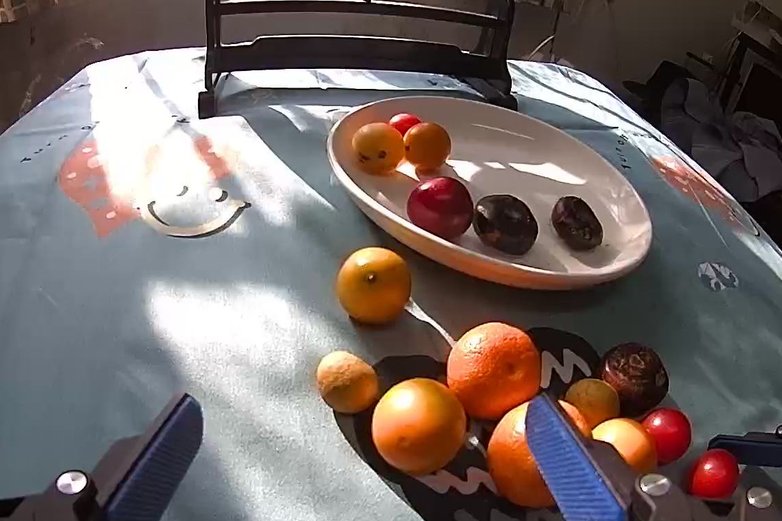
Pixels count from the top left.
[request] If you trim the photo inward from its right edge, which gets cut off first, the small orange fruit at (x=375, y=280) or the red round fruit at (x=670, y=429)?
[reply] The red round fruit.
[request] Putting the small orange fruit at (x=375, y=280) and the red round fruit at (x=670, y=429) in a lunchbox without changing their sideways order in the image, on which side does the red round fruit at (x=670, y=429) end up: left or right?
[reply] Right.
